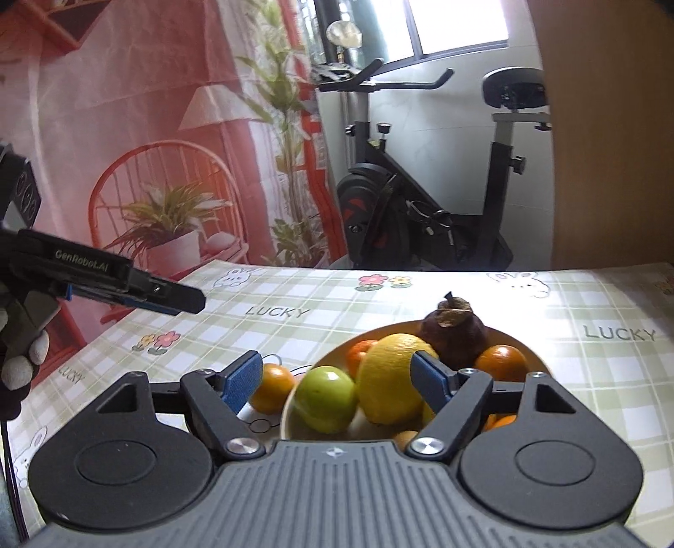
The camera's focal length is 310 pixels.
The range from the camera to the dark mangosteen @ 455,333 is 21 centimeters.
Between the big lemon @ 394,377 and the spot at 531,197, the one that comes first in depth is the big lemon @ 394,377.
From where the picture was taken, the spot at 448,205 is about 128 centimeters away.
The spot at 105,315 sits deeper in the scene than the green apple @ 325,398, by 41 centimeters.
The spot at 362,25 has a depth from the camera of 130 centimeters.
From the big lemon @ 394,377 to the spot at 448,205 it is 124 centimeters.
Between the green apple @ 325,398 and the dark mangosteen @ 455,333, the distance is 10 centimeters.
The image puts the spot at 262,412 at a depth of 24 centimeters.
